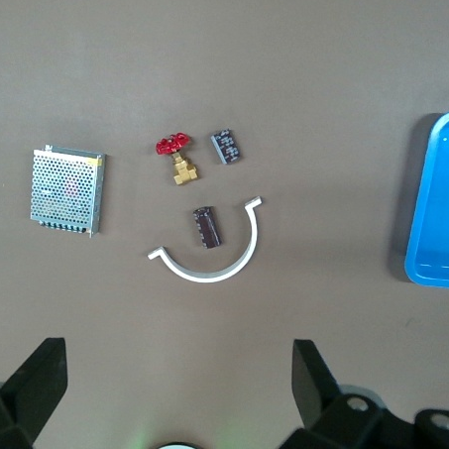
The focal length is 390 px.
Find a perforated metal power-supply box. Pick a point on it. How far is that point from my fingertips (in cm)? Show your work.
Where the fingertips would meet: at (179, 360), depth: about 16.4 cm
Perforated metal power-supply box: at (66, 175), depth: about 58.2 cm
Ahead = object depth - fingertip depth = 58.2 - 16.4 = 41.8 cm
Right of the fingertips: about -19.7 cm
Down from the fingertips: about -12.2 cm
Straight-line distance = sqrt(ahead^2 + right^2 + down^2) = sqrt(41.8^2 + (-19.7)^2 + (-12.2)^2) = 47.8 cm
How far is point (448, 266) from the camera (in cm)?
61.1
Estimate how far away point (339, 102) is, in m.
0.57
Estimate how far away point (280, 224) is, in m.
0.61
